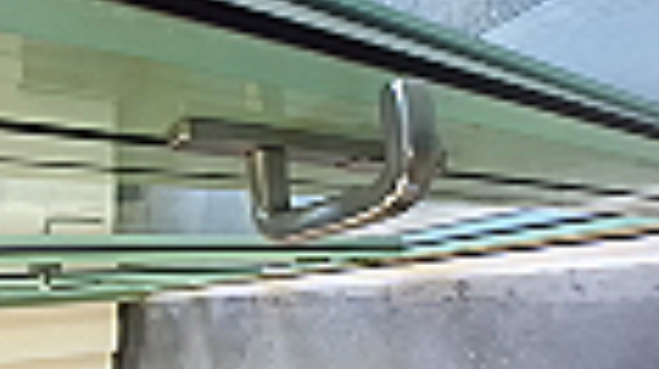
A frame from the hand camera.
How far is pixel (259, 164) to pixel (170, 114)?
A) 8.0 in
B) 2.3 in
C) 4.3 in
B
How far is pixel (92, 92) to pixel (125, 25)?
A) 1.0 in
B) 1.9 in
B
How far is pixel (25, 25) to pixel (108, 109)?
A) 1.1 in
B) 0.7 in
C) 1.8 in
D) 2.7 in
D
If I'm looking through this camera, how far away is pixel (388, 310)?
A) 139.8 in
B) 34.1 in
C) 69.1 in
C
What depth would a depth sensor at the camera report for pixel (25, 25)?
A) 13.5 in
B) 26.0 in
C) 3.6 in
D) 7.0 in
D
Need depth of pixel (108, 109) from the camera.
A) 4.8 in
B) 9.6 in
B
